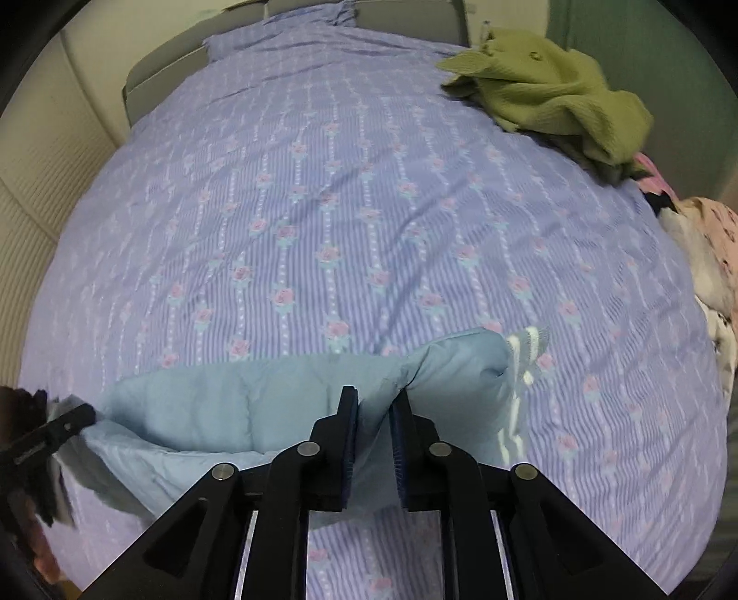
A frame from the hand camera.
I'm trying to figure out if pixel (319, 485) or pixel (595, 412) is closer to the camera. Which?
(A) pixel (595, 412)
(B) pixel (319, 485)
Answer:
B
Estimate the distance from the camera to pixel (254, 339).
(A) 23.4 inches
(B) 10.8 inches
(C) 50.7 inches
(D) 109.9 inches
Answer:
B
How far is pixel (179, 293) from where the picture was taken?
(A) 41.5 inches
(B) 11.9 inches
(C) 22.2 inches
(D) 77.5 inches
Answer:
B
does the camera sit more than 34 inches from pixel (285, 148)
(A) No
(B) Yes
Answer:
A
